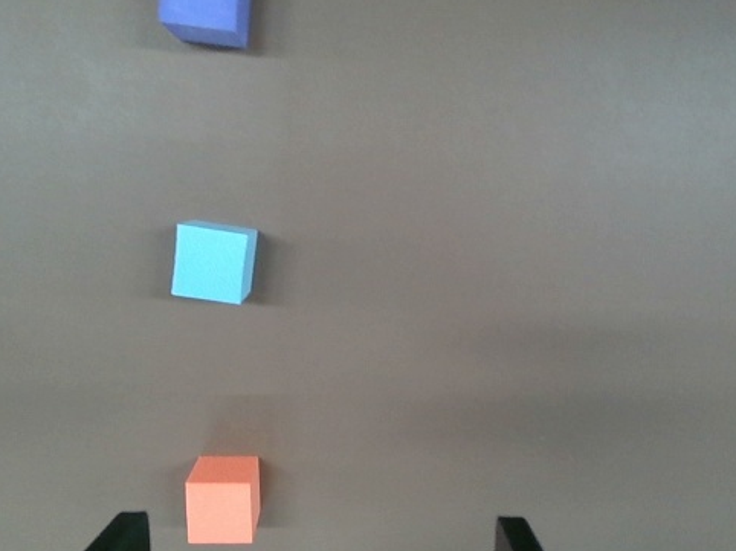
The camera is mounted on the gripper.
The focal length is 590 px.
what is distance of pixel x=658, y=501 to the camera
It's 62.0 centimeters away.

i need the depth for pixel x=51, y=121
Looks like 53.2 centimeters.

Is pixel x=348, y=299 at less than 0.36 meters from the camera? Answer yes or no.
no

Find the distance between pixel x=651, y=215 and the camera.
Somewhere near 57.5 centimeters.

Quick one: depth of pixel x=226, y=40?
That's 50.6 centimeters.

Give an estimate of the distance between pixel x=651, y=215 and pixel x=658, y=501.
It comes to 30.7 centimeters.

